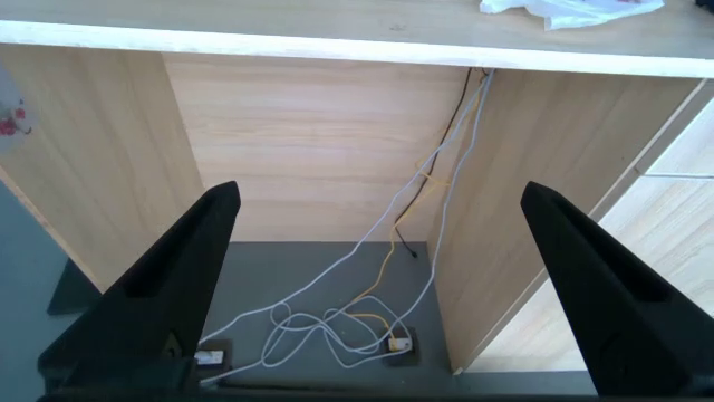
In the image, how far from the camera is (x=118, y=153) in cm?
66.2

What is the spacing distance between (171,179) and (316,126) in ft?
1.22

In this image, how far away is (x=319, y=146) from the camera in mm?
1032

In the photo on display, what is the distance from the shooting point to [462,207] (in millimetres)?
1034

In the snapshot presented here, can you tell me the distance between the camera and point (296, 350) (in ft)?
3.65

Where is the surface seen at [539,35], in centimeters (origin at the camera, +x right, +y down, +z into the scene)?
(16.1, -15.3, 34.0)

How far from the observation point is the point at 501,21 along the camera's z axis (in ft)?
1.18

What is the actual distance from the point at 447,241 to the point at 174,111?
2.691 ft

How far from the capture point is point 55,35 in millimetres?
281

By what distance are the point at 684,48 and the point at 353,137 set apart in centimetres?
74.3

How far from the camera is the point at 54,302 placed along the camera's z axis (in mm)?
1090

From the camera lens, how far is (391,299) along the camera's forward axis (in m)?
1.23

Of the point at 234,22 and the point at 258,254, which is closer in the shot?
the point at 234,22

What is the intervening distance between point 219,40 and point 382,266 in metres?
1.08

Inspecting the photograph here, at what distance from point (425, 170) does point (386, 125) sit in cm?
19.9

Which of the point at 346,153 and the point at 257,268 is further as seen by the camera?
the point at 257,268

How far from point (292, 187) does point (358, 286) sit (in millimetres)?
392

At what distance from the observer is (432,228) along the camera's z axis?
1.31 metres

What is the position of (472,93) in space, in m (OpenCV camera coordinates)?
(0.272, -0.271, 0.911)

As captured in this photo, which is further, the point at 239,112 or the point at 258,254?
the point at 258,254

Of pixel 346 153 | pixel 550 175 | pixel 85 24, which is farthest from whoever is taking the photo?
pixel 346 153

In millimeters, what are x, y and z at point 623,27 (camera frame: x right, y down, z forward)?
(253, -171, 365)

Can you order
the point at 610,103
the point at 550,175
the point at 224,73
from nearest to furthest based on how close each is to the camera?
the point at 610,103
the point at 550,175
the point at 224,73
